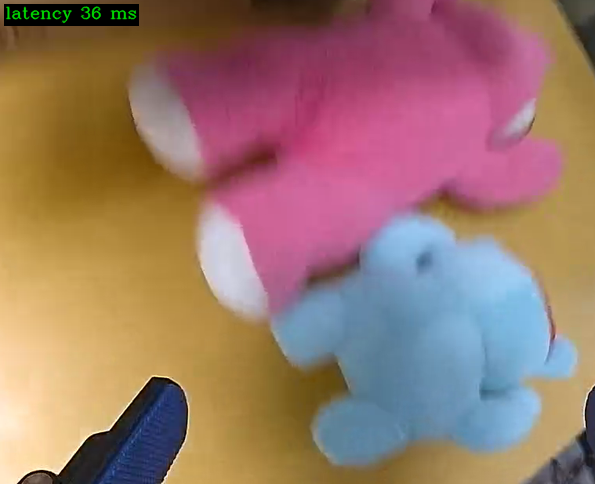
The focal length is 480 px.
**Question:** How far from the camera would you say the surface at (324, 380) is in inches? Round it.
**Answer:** approx. 14 in

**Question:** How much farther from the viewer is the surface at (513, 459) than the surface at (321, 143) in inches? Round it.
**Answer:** approx. 3 in

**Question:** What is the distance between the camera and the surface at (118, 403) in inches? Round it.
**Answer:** approx. 12 in

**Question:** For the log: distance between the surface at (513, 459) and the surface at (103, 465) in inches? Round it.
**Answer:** approx. 16 in

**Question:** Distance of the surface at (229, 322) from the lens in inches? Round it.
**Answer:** approx. 13 in

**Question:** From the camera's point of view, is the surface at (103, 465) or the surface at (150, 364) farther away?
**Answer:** the surface at (150, 364)

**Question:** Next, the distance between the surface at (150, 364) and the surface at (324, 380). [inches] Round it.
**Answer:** approx. 5 in

